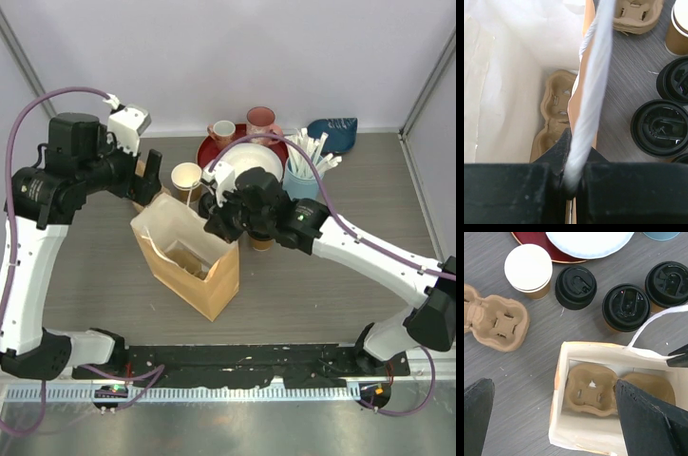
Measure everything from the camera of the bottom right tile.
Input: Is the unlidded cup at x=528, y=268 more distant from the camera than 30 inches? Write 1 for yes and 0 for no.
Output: 0
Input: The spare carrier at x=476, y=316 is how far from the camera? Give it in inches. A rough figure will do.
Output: It's 18 inches away.
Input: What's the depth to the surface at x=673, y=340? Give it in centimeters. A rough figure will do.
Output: Roughly 52 centimeters.
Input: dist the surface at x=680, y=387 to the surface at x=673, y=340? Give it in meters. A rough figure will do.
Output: It comes to 0.12 meters.
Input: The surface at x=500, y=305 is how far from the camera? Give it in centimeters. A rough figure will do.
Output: About 47 centimeters.
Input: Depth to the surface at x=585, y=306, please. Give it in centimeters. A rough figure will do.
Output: The depth is 52 centimeters.
